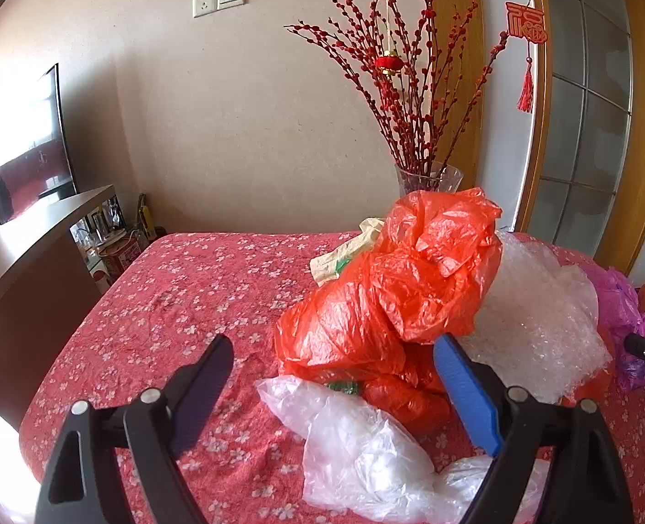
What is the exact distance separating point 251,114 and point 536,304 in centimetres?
82.1

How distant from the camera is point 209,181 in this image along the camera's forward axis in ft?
2.824

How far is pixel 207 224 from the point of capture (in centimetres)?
95.6

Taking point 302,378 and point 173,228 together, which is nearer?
point 302,378

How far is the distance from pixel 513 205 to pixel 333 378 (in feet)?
3.106

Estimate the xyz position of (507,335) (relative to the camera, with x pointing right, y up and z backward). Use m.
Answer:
(0.122, -0.049, -0.153)

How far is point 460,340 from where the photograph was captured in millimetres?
149

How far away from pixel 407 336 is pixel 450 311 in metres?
0.024

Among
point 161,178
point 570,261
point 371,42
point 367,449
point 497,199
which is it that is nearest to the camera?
point 367,449

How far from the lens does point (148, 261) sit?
1.118 ft

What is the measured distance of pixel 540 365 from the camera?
129 mm

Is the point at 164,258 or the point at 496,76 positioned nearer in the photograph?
the point at 164,258

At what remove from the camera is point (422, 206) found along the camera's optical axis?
149 millimetres

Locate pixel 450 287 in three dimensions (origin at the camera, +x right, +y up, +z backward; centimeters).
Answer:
(6.0, -1.2, -12.2)

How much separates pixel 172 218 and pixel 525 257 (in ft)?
3.520

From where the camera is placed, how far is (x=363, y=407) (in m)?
0.134

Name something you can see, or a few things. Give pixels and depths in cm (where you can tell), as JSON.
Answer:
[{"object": "table", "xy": [162, 313], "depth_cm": 25.8}, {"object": "clear plastic bag", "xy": [363, 455]}]

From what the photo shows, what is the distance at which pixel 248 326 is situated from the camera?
241 mm
